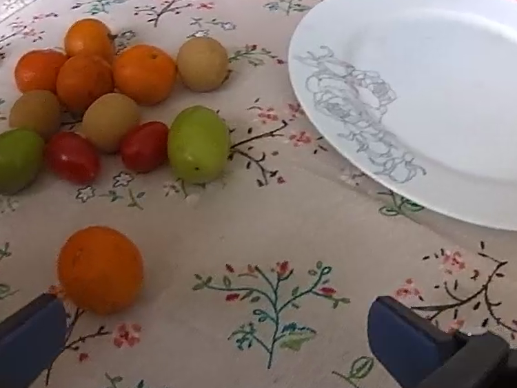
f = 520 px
Is the green fruit at (x=198, y=144) small enough across to fit a 4 cm opening? Yes or no? -> Yes
Estimate the distance between the camera and the white plate. In cm, please. -> 25 cm
